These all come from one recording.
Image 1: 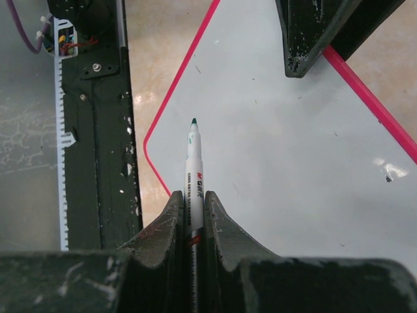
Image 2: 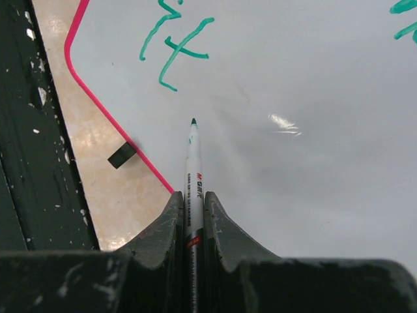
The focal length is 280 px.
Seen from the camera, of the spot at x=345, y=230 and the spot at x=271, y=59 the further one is the spot at x=345, y=230.
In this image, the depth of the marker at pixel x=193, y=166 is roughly 148 millimeters.
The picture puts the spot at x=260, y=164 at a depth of 205 millimeters.
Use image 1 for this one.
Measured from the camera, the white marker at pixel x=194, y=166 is 148 millimeters away.
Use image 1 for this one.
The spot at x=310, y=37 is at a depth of 161 millimeters.
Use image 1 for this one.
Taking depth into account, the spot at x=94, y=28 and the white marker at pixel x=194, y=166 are 408 millimeters apart.
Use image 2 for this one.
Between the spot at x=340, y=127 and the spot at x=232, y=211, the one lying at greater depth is the spot at x=232, y=211.
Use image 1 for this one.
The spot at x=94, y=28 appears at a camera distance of 449 millimeters.
